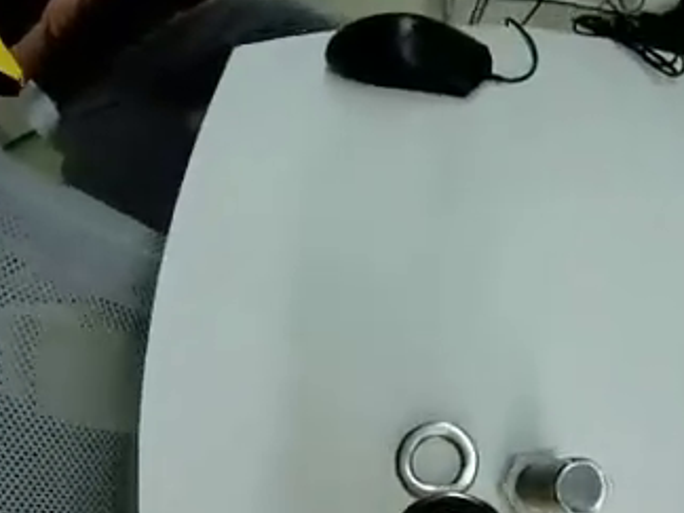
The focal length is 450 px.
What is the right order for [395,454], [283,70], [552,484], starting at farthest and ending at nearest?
[283,70]
[395,454]
[552,484]

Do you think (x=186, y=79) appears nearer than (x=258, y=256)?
No

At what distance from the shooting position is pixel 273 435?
192 millimetres

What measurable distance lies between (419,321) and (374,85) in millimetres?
170

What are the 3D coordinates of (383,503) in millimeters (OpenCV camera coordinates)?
(15, 105, 169)

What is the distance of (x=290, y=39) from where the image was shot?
0.335 metres

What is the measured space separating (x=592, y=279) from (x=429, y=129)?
0.129 meters

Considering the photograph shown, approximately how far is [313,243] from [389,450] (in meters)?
0.112

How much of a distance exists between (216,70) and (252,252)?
50.7cm

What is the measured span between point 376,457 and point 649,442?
0.424ft

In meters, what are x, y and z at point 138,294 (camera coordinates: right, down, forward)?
(-0.128, 0.018, 0.259)

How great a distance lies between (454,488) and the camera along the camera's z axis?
0.165 metres

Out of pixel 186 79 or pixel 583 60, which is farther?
pixel 186 79

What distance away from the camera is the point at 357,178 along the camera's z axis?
250 millimetres

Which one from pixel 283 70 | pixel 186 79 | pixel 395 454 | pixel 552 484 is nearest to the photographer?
pixel 552 484

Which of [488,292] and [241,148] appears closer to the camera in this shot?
[488,292]

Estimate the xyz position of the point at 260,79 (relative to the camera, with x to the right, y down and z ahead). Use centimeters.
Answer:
(-6.5, -13.4, 31.4)

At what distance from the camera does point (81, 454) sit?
20.7 cm

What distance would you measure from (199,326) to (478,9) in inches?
75.31

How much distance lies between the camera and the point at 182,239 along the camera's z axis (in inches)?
9.99

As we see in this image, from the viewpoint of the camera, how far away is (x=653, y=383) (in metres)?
0.169

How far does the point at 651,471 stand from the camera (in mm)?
150

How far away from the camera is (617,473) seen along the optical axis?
15.3 cm
